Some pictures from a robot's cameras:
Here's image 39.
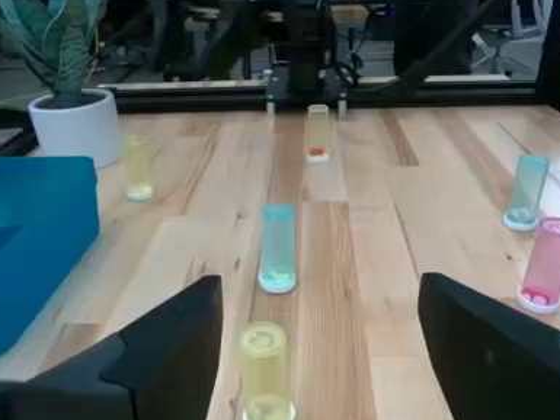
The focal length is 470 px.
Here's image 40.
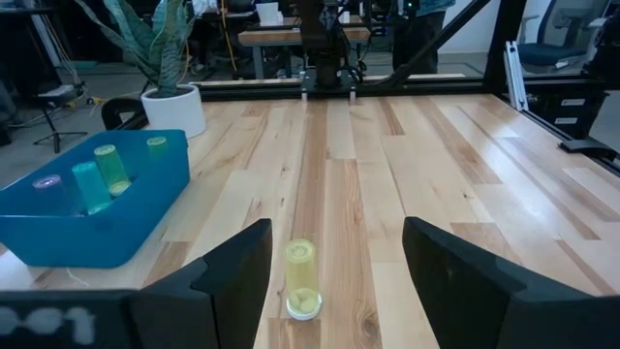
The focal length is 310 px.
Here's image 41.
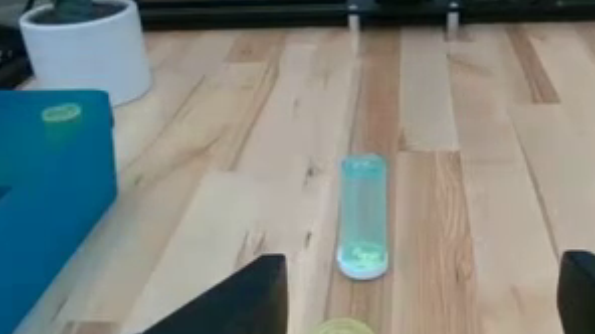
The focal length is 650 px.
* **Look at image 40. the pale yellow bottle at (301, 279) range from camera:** 22.5 cm.
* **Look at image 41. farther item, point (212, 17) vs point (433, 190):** Point (212, 17).
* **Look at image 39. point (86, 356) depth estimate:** 6.8 cm.
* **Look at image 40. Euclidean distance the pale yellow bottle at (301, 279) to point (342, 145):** 31.4 cm.
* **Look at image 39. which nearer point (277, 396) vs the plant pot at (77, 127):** Point (277, 396).
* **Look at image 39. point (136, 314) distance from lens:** 33.3 cm.
